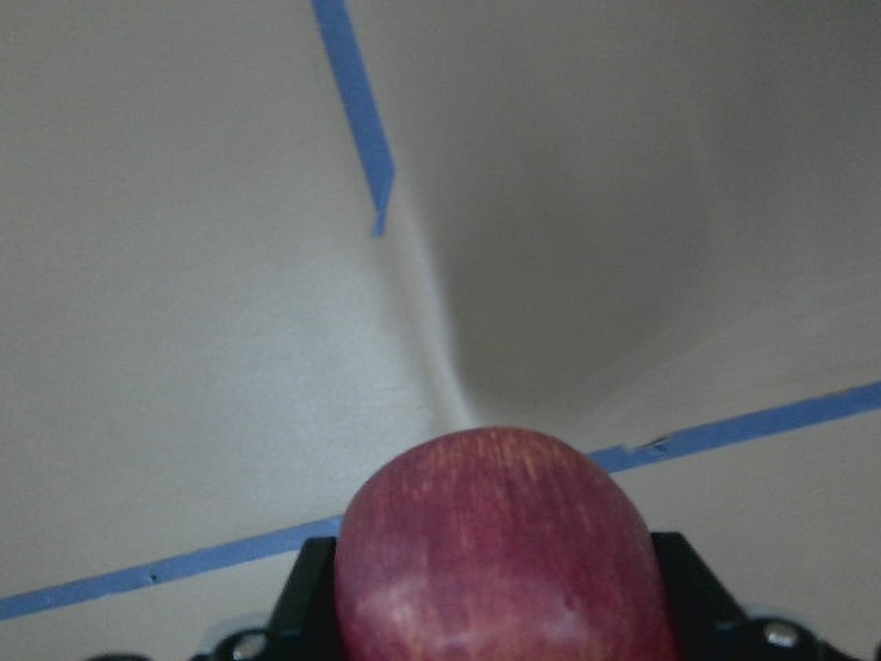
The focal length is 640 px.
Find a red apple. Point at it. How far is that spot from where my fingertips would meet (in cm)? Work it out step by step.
Where the fingertips would meet: pixel (490, 562), depth ~ 16.0 cm
Red apple: pixel (490, 547), depth ~ 12.0 cm
Forward = object depth - fingertip depth = 12.0 - 16.0 = -4.0 cm
Right of the fingertips ~ -0.3 cm
Down from the fingertips ~ -1.7 cm
Total distance = sqrt(forward**2 + right**2 + down**2) = sqrt((-4.0)**2 + (-0.3)**2 + (-1.7)**2) = 4.4 cm
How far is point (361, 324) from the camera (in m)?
0.218
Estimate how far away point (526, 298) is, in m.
0.211
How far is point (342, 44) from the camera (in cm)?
19.2
